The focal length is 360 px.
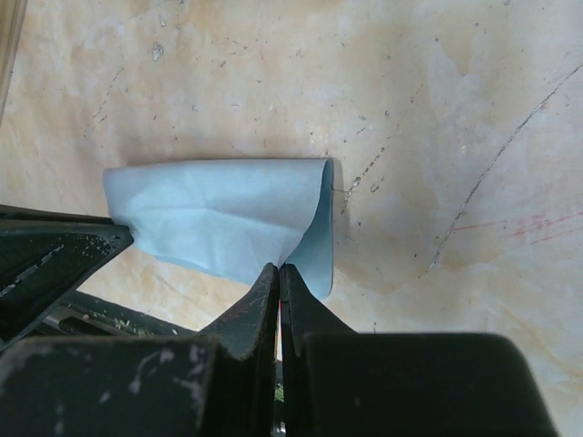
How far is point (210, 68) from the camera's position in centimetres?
17.0

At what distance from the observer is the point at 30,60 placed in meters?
0.263

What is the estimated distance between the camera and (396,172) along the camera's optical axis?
5.20 inches

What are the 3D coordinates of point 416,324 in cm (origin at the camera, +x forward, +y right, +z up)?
(14.2, 5.0, -4.1)

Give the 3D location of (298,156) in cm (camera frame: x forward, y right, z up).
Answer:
(15.4, 0.3, 2.8)

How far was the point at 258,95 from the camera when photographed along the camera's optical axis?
0.158 m

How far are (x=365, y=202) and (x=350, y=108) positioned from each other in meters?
0.037

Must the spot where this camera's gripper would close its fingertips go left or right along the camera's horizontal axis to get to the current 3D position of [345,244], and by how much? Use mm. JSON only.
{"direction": "right", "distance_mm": 27}

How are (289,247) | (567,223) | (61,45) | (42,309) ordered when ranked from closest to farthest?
(567,223)
(289,247)
(42,309)
(61,45)

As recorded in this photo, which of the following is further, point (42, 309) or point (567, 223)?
point (42, 309)

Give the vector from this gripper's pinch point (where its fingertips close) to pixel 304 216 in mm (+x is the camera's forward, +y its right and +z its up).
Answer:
(2, 9, 22)

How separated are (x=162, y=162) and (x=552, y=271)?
0.189 metres

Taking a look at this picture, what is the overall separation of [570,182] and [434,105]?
47mm

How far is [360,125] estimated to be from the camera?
0.136 meters

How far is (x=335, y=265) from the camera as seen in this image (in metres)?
0.156

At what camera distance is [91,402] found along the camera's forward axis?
3.0 cm

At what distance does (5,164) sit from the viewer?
33.4cm

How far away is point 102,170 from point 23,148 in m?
0.122

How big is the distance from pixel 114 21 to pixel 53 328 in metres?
0.296

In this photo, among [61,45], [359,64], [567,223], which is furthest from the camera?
[61,45]

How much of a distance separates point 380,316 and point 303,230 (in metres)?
0.048

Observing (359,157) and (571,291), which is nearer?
(571,291)

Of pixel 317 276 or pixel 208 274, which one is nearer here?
pixel 317 276

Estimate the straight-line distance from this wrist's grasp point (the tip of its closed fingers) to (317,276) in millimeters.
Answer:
19

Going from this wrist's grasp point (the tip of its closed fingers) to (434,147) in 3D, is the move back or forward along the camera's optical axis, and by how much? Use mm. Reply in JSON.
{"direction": "back", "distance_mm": 26}

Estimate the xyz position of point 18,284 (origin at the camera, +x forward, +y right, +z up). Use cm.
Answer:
(17.9, -13.8, -3.2)

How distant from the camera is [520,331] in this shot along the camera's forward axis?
0.121 metres
